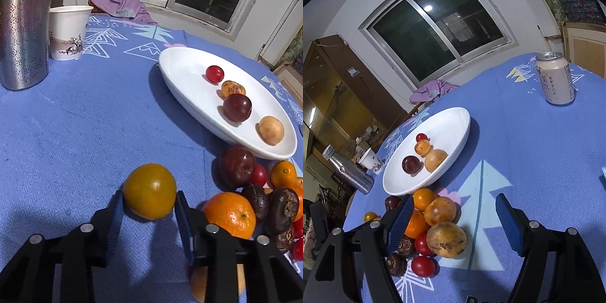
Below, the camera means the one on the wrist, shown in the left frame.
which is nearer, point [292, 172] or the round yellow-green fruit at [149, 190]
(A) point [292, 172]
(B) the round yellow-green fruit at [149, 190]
(B)
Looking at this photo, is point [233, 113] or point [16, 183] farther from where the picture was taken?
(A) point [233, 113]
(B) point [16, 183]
(A)
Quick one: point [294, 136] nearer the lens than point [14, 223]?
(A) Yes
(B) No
(B)
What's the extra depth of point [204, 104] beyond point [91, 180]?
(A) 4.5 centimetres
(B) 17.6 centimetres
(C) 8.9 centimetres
(C)
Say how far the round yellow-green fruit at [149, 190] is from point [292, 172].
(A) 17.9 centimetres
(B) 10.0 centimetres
(A)
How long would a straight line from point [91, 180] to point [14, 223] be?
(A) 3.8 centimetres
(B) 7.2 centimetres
(B)
